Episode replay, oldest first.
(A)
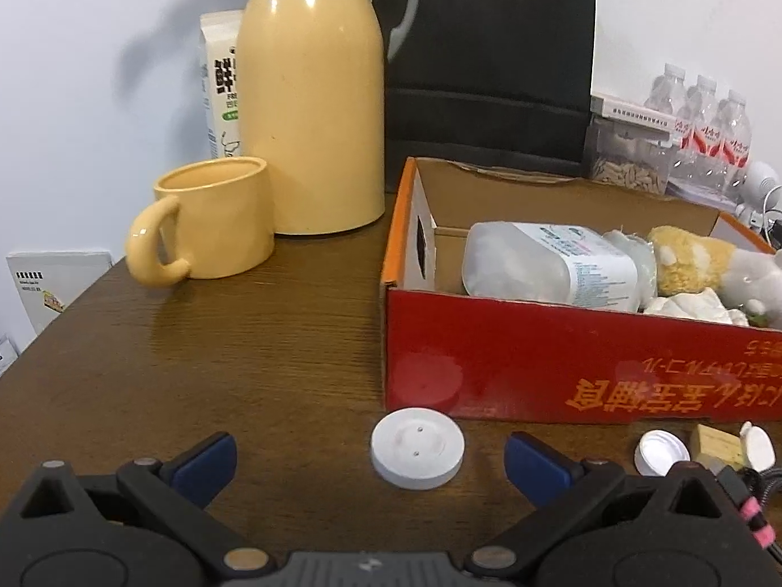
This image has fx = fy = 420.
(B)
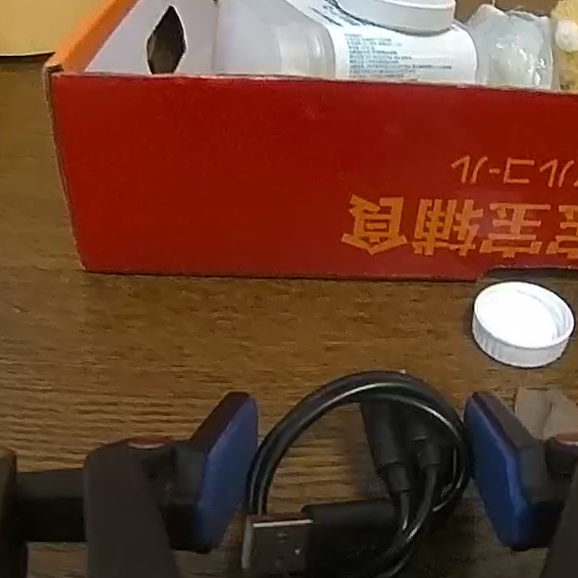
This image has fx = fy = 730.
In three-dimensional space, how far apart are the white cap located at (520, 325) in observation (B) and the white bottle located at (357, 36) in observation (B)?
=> 102 mm
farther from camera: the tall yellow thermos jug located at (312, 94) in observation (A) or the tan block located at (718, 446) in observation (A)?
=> The tall yellow thermos jug
